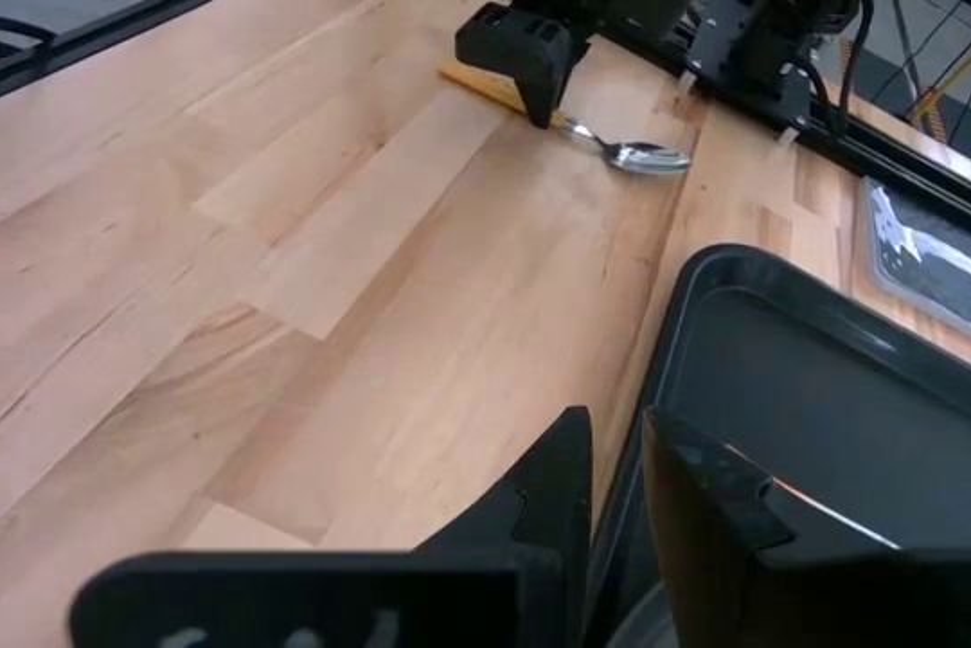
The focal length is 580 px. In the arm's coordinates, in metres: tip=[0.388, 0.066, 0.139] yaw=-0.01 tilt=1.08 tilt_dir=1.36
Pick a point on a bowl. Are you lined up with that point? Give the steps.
Bowl: pixel (635, 155)
Spot straight below the gripper: (453, 614)
Gap right in the image ≈ 0.091 m
Gap up in the image ≈ 0.319 m
Image right, in the arm's axes = (cos(yaw), sin(yaw)) = (cos(-0.01), sin(-0.01)) = (1.000, -0.010)
Image up, in the arm's axes = (-sin(yaw), cos(yaw)) = (0.010, 1.000)
Move = gap right × image right + gap up × image up = 0.091 × (1.000, -0.010) + 0.319 × (0.010, 1.000) = (0.094, 0.318) m
Goal = tip + move = (0.388, 0.066) + (0.094, 0.318) = (0.482, 0.384) m
Distance to move = √(0.094² + 0.318²) = 0.332 m
Lined up (within 0.02 m)? 0.332 ≥ 0.02, so no
